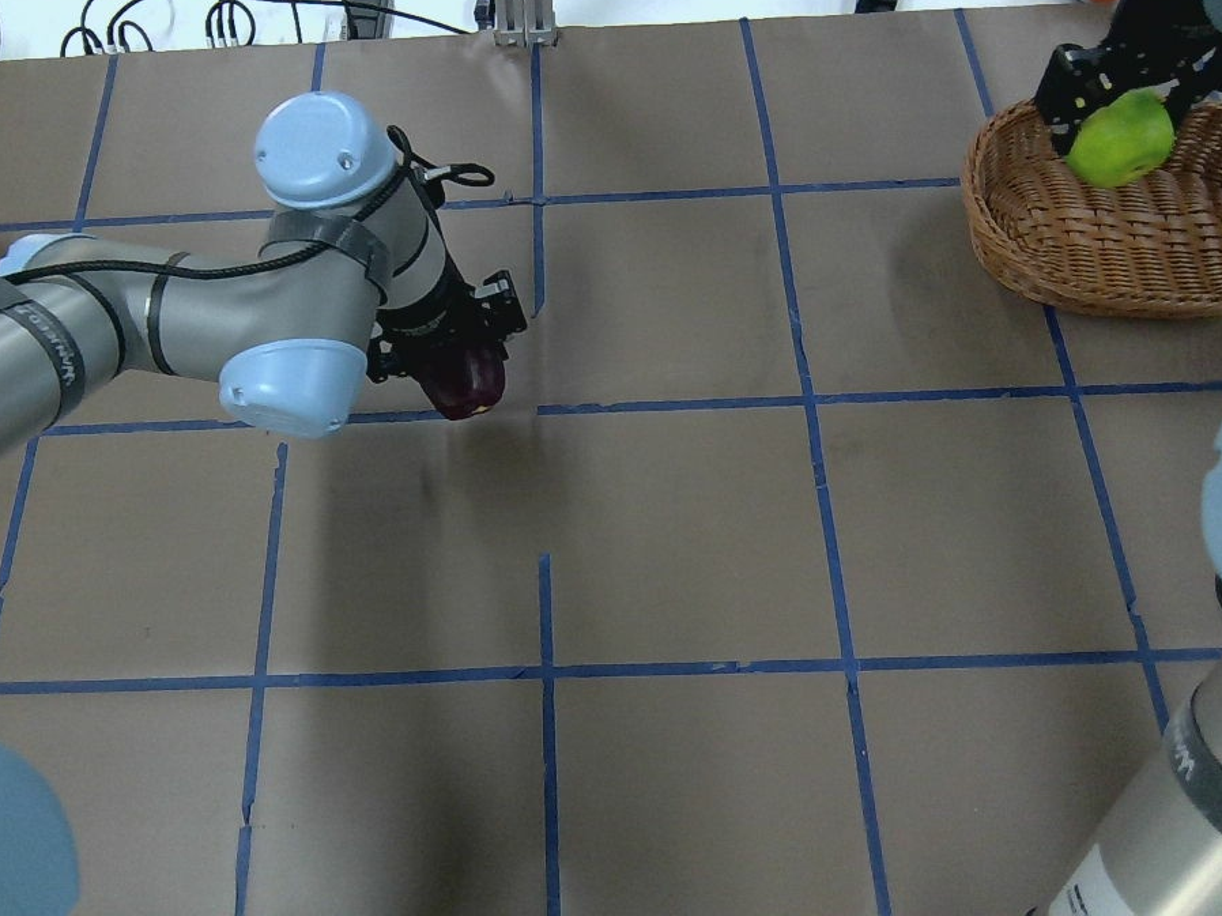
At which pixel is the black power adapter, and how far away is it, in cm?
(362, 23), 116.9 cm
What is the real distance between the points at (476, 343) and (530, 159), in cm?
30.5
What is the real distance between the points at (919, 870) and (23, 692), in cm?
73.2
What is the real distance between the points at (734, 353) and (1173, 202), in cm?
45.1
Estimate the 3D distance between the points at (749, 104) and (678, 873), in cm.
75.8
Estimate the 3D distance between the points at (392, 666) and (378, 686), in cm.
2.0
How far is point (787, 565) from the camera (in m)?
0.810
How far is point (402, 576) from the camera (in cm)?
82.8
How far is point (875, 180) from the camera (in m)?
0.967
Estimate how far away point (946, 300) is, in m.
0.908
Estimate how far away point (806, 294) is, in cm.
91.9
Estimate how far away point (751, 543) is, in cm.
82.4
